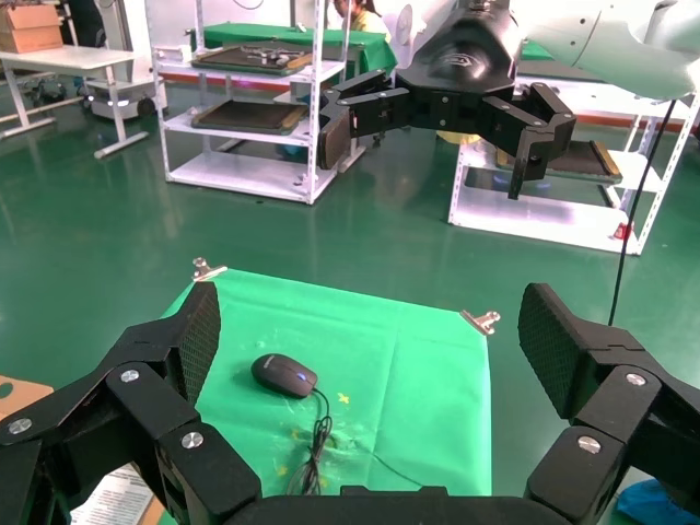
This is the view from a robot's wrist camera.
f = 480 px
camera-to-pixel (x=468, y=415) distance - 73 centimetres
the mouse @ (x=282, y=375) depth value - 73 centimetres
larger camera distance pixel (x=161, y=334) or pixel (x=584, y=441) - pixel (x=161, y=334)
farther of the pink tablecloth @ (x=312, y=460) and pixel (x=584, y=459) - pink tablecloth not found
